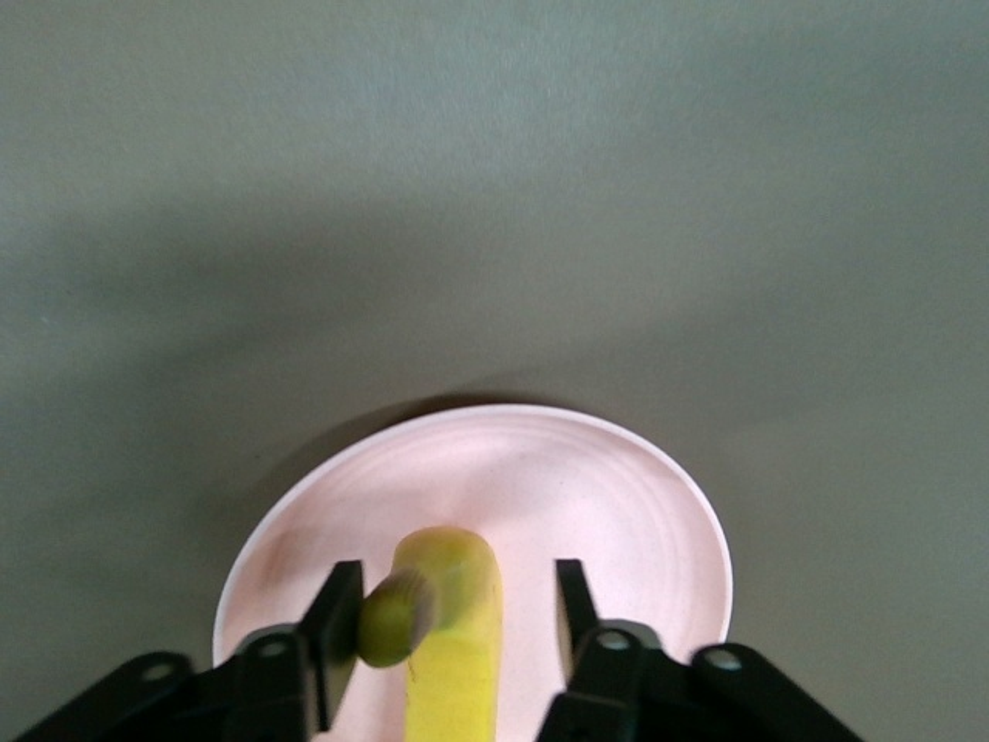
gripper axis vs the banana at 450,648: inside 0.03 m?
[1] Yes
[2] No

1

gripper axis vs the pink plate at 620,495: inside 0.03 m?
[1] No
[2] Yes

1

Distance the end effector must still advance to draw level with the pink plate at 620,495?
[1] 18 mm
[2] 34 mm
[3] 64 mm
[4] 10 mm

3

